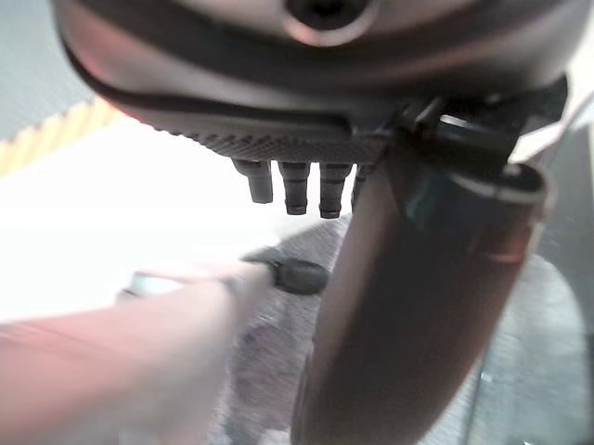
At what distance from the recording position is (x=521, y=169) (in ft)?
0.173

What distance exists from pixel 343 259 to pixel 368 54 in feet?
0.176

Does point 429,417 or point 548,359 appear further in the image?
point 548,359

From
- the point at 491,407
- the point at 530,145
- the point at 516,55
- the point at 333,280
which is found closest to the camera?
the point at 516,55

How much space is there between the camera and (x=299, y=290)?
566 millimetres

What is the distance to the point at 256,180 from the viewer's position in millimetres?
159

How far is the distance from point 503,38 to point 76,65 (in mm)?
75

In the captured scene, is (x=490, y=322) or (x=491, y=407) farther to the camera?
(x=491, y=407)

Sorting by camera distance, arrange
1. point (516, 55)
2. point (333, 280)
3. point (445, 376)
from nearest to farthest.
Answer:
point (516, 55)
point (445, 376)
point (333, 280)

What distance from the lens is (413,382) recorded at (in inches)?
2.73

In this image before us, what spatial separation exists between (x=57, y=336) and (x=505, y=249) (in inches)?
6.86

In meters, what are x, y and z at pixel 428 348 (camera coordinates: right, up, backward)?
(0.027, -0.026, -0.064)

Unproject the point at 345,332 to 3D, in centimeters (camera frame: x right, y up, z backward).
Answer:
(1.0, -2.7, -7.5)

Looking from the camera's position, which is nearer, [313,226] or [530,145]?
[530,145]

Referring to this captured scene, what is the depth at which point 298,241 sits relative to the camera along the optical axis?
0.600 meters

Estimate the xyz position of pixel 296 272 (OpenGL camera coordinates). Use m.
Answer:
(-0.026, -0.077, -0.555)

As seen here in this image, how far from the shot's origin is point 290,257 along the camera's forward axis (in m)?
0.589

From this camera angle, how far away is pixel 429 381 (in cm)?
6.8

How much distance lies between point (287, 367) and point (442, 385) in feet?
1.816

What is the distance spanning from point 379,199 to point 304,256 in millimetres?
537

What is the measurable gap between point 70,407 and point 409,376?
4.79 inches

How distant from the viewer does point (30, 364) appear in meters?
0.107

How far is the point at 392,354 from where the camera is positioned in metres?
0.068
